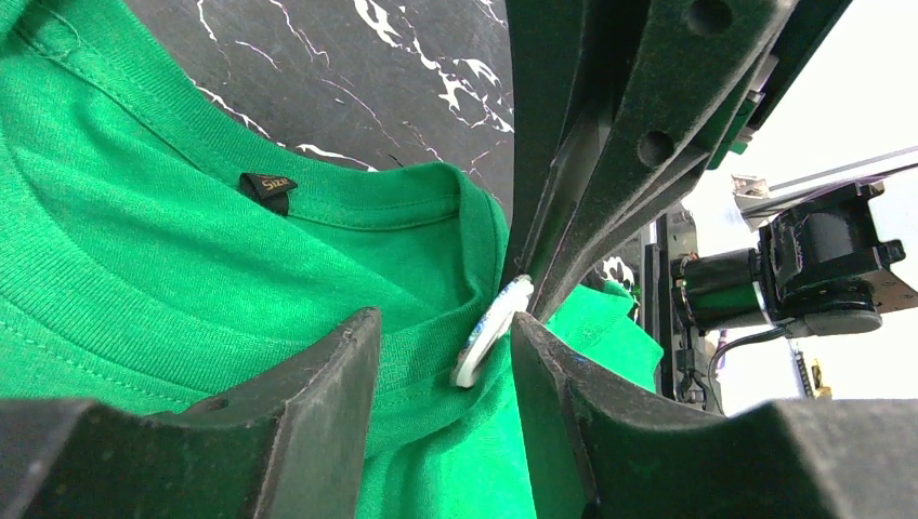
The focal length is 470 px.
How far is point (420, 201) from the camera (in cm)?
19.7
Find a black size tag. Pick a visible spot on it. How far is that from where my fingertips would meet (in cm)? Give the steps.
Where the fingertips would meet: pixel (443, 319), depth ≈ 14.9 cm
Black size tag: pixel (265, 188), depth ≈ 15.1 cm
Ahead = object depth − fingertip depth = 15.1 − 14.9 = 0.2 cm
Right of the fingertips ≈ -5.8 cm
Down from the fingertips ≈ -4.2 cm
Total distance = √(ahead² + right² + down²) = √(0.2² + (-5.8)² + (-4.2)²) = 7.2 cm
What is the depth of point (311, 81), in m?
0.18
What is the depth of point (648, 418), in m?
0.07
